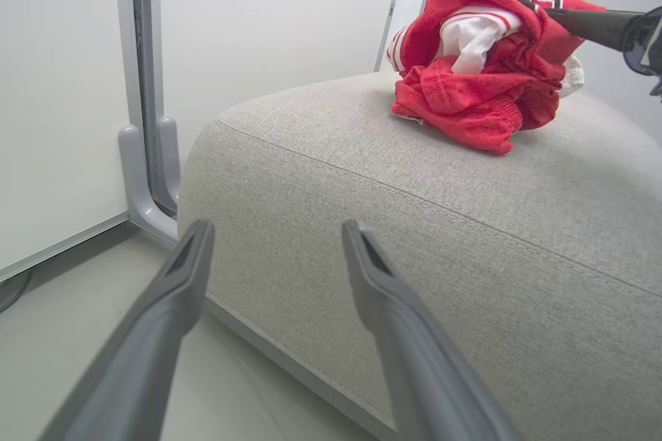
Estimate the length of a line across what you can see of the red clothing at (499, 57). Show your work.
Actual span ≈ 14.1 cm
Edges: (415, 19), (560, 85)
Span in pixels = sqrt((560 - 415)^2 + (85 - 19)^2) = 159 px
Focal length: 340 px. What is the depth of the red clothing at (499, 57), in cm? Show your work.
Distance = focal length * actual span / span in pixels = 340 * 14.1 / 159 = 30.2 cm
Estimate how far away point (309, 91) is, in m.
0.426
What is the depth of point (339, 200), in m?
0.288
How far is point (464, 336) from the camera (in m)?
0.247
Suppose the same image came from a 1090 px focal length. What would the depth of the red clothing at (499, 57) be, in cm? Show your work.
Distance = focal length * actual span / span in pixels = 1090 * 14.1 / 159 = 96.7 cm
